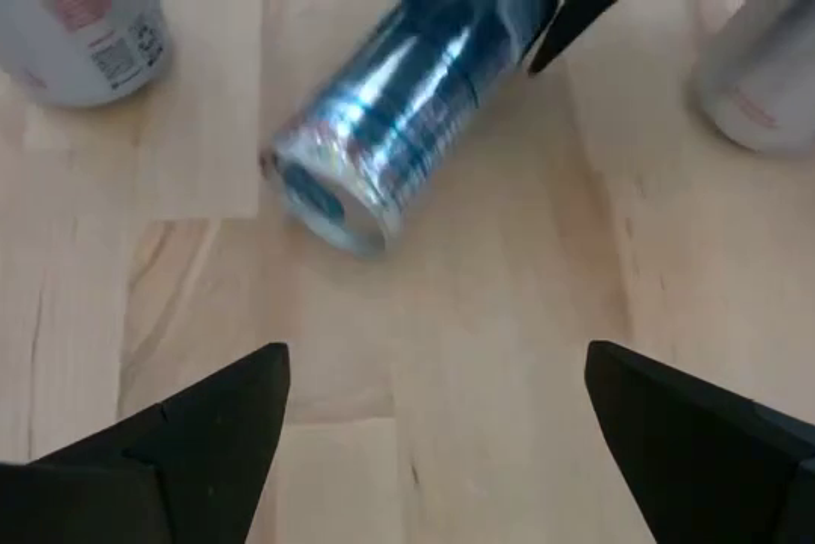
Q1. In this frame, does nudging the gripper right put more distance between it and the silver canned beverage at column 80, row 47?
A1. yes

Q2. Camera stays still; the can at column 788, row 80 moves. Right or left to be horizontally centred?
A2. left

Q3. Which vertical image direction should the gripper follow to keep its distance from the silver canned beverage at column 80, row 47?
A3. down

